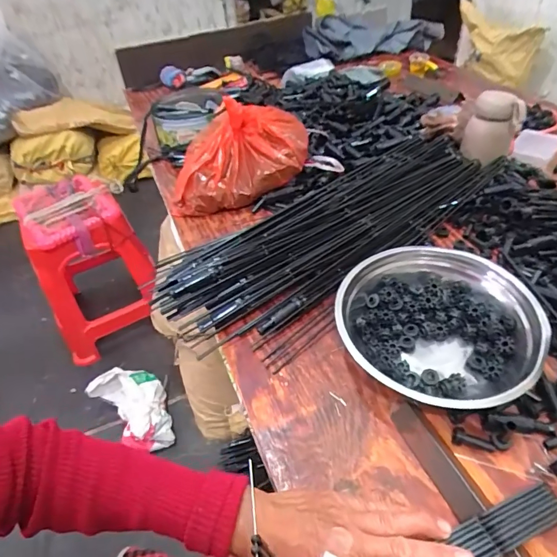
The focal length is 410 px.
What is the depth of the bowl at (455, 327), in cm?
47.2
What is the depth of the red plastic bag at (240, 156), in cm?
75.9
